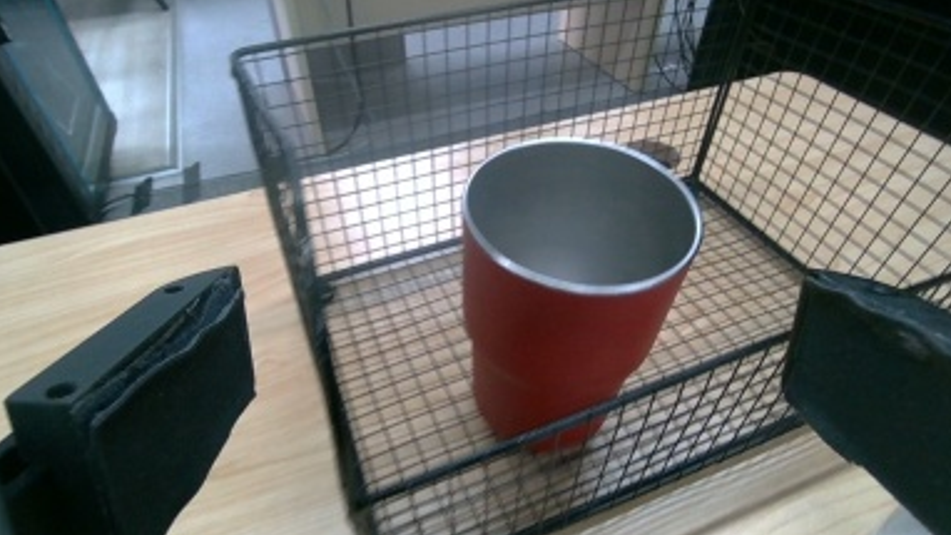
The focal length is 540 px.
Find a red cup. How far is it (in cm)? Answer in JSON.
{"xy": [583, 222], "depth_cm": 24.7}
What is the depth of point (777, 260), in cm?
38.6
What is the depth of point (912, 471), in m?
0.07
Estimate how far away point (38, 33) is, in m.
1.35
